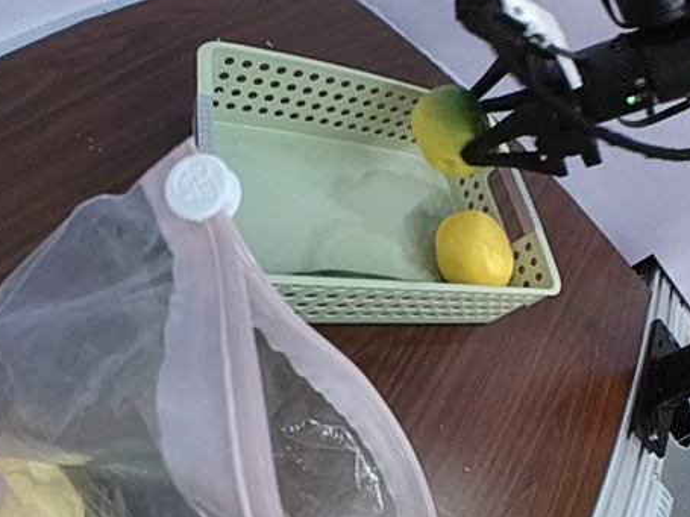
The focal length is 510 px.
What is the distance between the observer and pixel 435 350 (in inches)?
16.48

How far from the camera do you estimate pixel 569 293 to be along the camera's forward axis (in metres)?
0.549

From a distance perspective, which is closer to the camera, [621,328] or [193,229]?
[193,229]

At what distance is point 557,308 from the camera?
526mm

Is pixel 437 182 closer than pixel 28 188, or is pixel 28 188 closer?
pixel 28 188

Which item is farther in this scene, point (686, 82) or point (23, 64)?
point (23, 64)

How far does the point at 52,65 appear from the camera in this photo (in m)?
0.390

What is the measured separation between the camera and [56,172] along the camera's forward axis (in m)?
0.344

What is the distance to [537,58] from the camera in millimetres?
317

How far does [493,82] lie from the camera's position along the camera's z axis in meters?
0.369

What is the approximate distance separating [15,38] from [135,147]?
0.193 metres

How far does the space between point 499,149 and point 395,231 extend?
12.8 centimetres

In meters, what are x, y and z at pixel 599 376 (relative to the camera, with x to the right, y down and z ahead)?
(0.283, 0.124, 0.507)

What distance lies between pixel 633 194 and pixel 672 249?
108 mm

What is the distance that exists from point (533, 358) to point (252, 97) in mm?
354

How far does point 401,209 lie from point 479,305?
0.127m

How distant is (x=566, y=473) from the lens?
0.420 metres

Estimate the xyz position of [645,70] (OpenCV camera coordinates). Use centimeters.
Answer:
(20.2, -12.9, 29.1)

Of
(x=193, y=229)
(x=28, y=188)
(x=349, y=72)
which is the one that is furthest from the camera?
(x=349, y=72)

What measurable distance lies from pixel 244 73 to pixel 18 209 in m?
0.206

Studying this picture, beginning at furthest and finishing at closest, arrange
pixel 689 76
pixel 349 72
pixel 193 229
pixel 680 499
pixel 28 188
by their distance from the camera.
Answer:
pixel 680 499 > pixel 349 72 > pixel 28 188 > pixel 689 76 > pixel 193 229

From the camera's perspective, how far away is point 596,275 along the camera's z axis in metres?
0.598

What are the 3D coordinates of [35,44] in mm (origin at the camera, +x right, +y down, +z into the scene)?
(-285, -210, 394)
